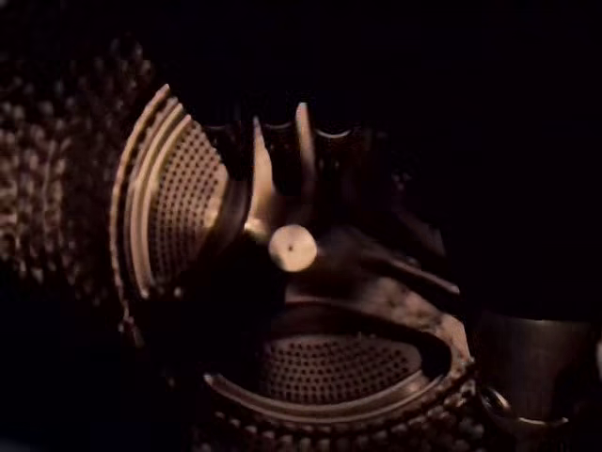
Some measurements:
Compute the depth of the surface at <279, 234> in camera coordinates. Reply in plain English.
Measured from the camera, the surface at <279, 234> is 120 mm away.

Need depth of the surface at <282, 254> from the camera. Reply in plain English.
In camera coordinates, the surface at <282, 254> has a depth of 119 mm.

So is the surface at <285, 123> further from the camera than 100 mm, would you say?
no

Find how much deeper the surface at <263, 251> is than the surface at <529, 402> in this image. Reply in plain English.
Depth-wise, the surface at <263, 251> exceeds the surface at <529, 402> by 50 mm.

Give the depth of the surface at <416, 281> relative to the camera. Reply in plain English.
From the viewpoint of this photo, the surface at <416, 281> is 114 mm away.

Checking: how far is the surface at <367, 274> from my camera right now? Reply in plain English.
The picture puts the surface at <367, 274> at a depth of 117 mm.

What's the length of the vector from the surface at <367, 274> to the surface at <416, 281>? Reply in plain English.
Between the surface at <367, 274> and the surface at <416, 281>, the distance is 19 mm.

